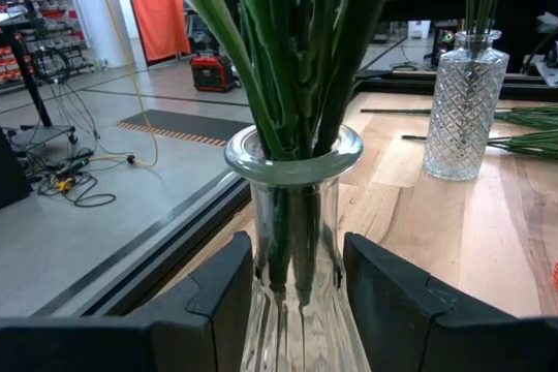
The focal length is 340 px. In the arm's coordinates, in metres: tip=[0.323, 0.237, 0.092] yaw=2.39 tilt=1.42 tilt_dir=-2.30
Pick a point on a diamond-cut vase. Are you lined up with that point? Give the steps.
Diamond-cut vase: at (473, 65)
Going straight down, the gripper lands: below the picture
Error right in the picture ≈ 0.166 m
Error up in the picture ≈ 0.216 m
Picture right, in the arm's axes = (cos(yaw), sin(yaw)) = (cos(2.39), sin(2.39)) = (-0.731, 0.683)
Picture up, in the arm's axes = (-sin(yaw), cos(yaw)) = (-0.683, -0.731)
Move = error right × picture right + error up × picture up = 0.166 × (-0.731, 0.683) + 0.216 × (-0.683, -0.731) = (-0.269, -0.045) m
Goal = tip + move = (0.323, 0.237) + (-0.269, -0.045) = (0.054, 0.192) m
Length of the move = √((-0.269)² + (-0.045)²) = 0.273 m
Lined up (within 0.02 m)? 0.273 ≥ 0.02, so no
